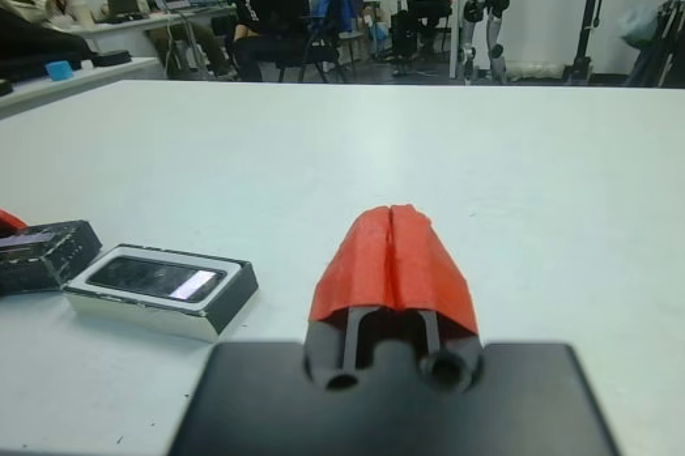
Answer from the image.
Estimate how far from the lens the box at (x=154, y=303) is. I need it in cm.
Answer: 21.7 cm.
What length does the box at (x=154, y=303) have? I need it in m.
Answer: 0.107 m.
